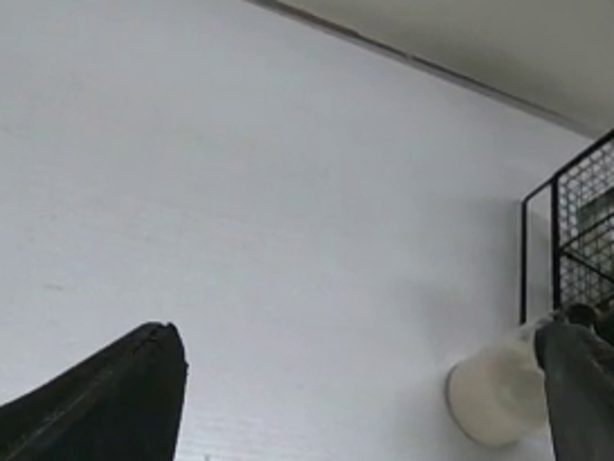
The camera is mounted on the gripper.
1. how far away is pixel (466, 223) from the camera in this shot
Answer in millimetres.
692 millimetres.
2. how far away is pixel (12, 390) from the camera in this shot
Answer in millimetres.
443 millimetres.
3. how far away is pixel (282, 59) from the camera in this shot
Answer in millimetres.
671 millimetres.
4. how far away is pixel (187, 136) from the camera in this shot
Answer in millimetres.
583 millimetres.
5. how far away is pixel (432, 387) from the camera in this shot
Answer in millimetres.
586 millimetres.
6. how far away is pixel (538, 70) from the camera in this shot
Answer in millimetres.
829 millimetres.
